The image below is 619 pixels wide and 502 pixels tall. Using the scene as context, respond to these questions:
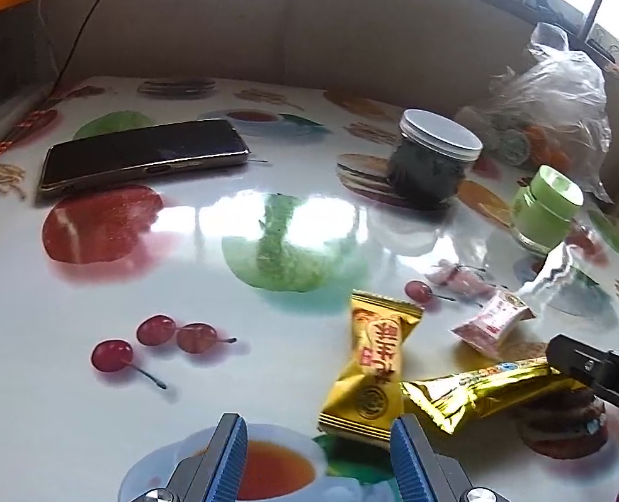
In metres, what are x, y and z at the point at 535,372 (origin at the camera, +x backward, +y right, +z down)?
(-0.166, 0.116, 0.057)

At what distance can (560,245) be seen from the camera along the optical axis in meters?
0.327

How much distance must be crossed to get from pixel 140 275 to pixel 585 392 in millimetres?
283

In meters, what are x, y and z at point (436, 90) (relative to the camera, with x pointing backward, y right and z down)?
(-0.512, 0.180, -0.242)

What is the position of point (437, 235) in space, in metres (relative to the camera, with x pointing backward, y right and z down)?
(-0.279, 0.095, -0.014)

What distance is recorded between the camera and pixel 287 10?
435 mm

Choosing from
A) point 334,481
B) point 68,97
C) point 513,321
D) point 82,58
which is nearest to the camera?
point 334,481

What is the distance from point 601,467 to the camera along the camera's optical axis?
0.506 feet

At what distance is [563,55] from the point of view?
14.04 inches

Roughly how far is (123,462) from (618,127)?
85.4 cm

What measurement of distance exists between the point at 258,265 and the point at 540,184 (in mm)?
238

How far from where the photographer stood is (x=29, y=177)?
0.246 metres

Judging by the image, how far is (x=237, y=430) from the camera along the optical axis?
10.2 centimetres

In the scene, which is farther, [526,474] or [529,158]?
[529,158]

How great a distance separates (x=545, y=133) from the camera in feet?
1.381

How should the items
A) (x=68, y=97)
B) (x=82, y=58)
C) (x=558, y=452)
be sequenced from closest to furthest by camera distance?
(x=558, y=452), (x=68, y=97), (x=82, y=58)

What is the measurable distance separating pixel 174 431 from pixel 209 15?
1.578 feet

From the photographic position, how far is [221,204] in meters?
0.252

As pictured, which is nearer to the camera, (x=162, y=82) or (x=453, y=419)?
(x=453, y=419)

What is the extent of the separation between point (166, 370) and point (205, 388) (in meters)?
0.020

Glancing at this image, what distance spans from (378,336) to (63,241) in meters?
0.190

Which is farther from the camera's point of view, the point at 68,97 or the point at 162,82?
the point at 162,82

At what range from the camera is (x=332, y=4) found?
436 millimetres
